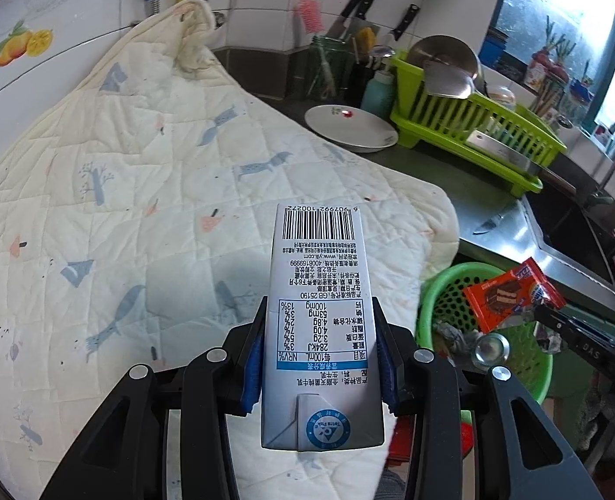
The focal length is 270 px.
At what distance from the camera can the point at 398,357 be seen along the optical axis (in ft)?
0.255

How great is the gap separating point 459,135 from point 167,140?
526mm

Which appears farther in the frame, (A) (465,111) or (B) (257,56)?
(B) (257,56)

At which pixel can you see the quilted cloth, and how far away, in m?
(144, 199), 0.310 m

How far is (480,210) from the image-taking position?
419 mm

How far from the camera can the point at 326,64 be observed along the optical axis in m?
0.548

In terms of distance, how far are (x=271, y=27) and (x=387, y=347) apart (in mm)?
679

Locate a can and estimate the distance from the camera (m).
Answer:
(490, 349), 0.327 m

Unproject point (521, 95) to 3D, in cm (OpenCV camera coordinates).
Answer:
(64.0, -45.7, 51.0)

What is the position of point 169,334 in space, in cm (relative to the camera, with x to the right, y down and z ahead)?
(-12.9, 8.0, 21.8)

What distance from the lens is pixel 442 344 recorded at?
0.390 m

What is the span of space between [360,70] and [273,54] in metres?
0.225

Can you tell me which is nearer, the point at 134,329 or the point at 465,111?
the point at 134,329

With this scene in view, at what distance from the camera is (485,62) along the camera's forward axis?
1.678 feet

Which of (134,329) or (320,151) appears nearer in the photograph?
(134,329)

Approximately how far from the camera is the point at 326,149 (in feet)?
1.337

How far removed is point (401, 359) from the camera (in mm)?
77

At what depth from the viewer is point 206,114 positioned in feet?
1.216

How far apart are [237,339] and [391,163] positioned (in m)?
0.451
